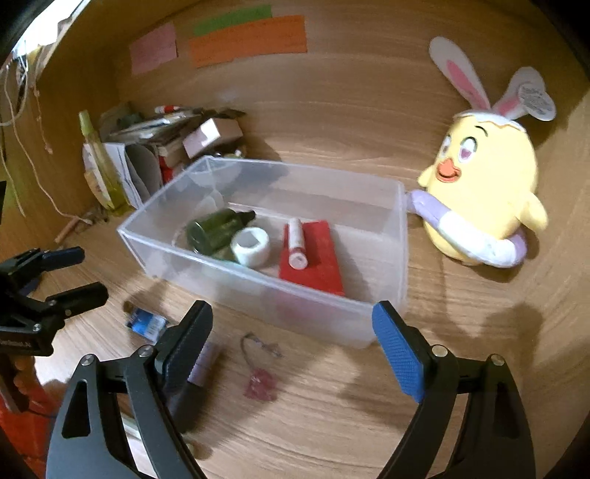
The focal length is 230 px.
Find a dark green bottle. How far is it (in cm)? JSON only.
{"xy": [210, 233], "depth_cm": 21.4}
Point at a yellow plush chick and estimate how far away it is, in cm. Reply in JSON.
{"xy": [474, 183], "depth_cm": 15.4}
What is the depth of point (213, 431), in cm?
12.4
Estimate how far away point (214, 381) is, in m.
0.16
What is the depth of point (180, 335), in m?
0.08
